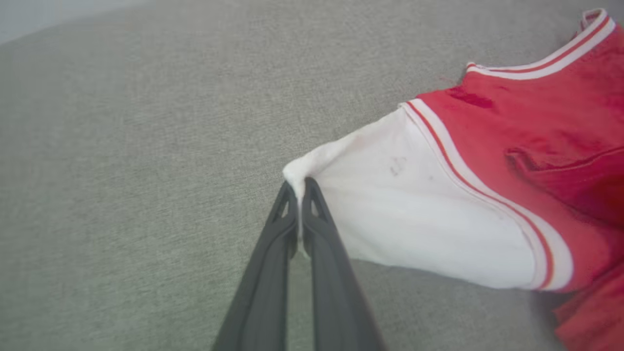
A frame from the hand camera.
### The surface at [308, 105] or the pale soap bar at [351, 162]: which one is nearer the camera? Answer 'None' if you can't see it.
None

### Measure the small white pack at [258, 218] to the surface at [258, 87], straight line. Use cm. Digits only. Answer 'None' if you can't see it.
None

### closer one? the surface at [201, 217] / the surface at [96, 102]
surface at [201, 217]

### Give a pixel on the garment, and its distance along the optical axis in cm. Answer 'None' if you can't see it.
[414, 214], 13.2cm

